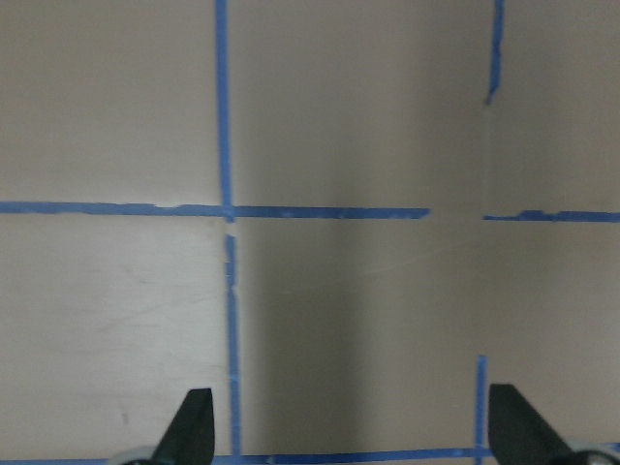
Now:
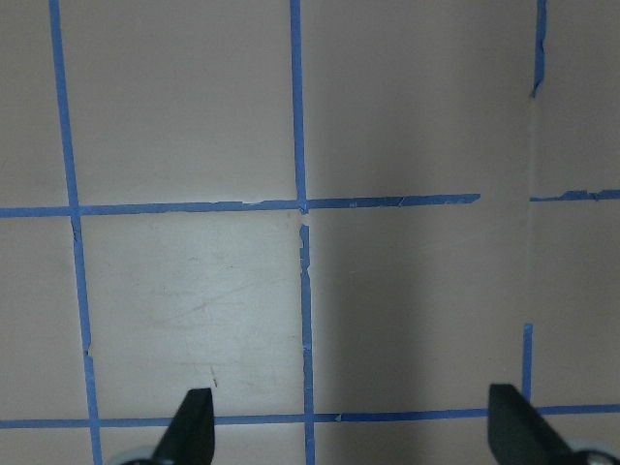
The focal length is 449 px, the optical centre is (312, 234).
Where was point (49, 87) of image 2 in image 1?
out of view
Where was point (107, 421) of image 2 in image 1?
out of view
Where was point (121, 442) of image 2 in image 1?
out of view
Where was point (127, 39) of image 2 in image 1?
out of view
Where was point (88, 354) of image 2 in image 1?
out of view
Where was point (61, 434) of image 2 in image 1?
out of view
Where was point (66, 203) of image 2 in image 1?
out of view
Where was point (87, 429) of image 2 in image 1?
out of view
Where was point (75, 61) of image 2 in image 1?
out of view
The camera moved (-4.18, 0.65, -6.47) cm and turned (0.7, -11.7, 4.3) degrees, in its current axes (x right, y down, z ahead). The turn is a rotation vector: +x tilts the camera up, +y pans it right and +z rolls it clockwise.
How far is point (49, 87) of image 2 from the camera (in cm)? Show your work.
Match in image 1: out of view, so can't triangulate
Depth by eye ≈ 45.7 cm
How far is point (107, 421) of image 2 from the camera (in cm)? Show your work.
Match in image 1: out of view, so can't triangulate
Depth by eye ≈ 50.4 cm
